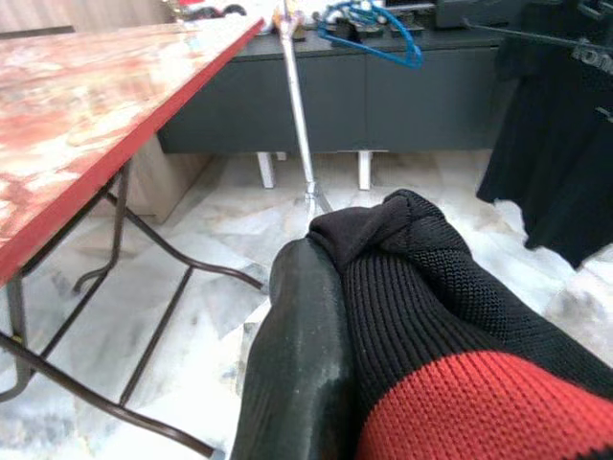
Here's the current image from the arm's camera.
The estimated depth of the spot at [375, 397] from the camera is 2.4 inches.
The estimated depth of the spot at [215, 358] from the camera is 39.2 inches.
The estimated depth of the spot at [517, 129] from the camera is 35.3 inches.
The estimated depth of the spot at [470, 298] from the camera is 2.7 inches.
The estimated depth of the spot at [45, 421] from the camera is 35.5 inches.
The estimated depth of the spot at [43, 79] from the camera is 21.8 inches.
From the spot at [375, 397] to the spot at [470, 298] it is 1.0 inches.
